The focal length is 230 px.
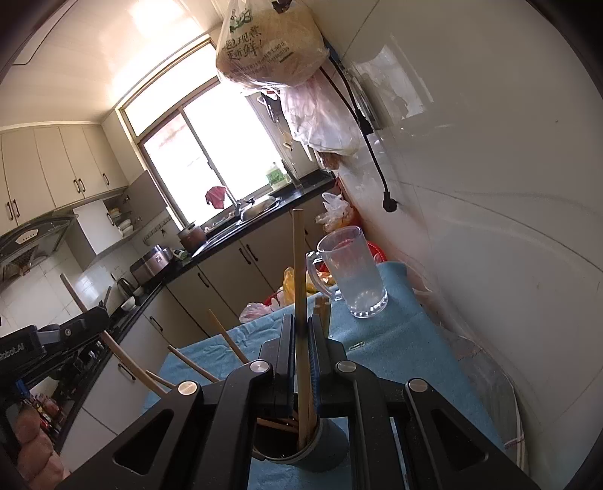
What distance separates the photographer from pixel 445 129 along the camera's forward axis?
21.5 cm

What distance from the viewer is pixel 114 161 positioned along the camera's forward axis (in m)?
1.58

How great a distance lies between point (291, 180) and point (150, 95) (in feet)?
5.66

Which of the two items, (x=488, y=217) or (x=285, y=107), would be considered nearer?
(x=488, y=217)

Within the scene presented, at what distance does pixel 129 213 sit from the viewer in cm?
183.0

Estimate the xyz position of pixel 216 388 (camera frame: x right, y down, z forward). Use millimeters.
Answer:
(-28, 45, 69)

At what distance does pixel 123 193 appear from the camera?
1.75 m

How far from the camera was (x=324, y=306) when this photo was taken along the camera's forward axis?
0.15m

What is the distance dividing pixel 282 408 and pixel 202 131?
7.185ft

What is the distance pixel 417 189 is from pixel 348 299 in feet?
0.84

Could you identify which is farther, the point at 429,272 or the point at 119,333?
the point at 119,333

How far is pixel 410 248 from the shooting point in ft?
1.99

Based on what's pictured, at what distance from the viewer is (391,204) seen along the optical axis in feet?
1.75

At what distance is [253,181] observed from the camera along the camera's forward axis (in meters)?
1.89

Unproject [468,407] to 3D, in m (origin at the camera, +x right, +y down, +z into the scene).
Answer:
(0.198, 0.169, 0.169)

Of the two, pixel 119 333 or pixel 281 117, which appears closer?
pixel 119 333

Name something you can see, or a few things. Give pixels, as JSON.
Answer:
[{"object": "pale chopstick", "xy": [298, 256]}]

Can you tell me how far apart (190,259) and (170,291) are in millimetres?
303
